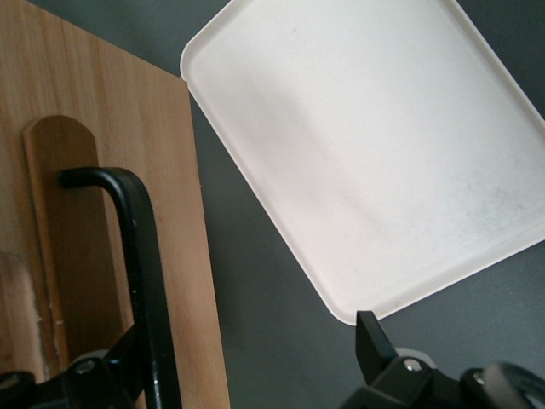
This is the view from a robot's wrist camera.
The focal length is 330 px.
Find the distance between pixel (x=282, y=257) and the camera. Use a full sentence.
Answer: The distance between the lens and pixel (x=282, y=257) is 389mm.
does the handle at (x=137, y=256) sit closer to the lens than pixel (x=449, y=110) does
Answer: yes
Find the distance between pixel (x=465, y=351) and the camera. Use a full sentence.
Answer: Relative to the camera, pixel (x=465, y=351) sits at a depth of 338mm.
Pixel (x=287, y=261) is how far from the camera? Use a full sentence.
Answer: From where the picture was taken, pixel (x=287, y=261) is about 388mm away.
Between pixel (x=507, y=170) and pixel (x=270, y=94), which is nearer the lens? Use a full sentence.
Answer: Looking at pixel (x=270, y=94) and pixel (x=507, y=170), what sits nearer the lens is pixel (x=507, y=170).
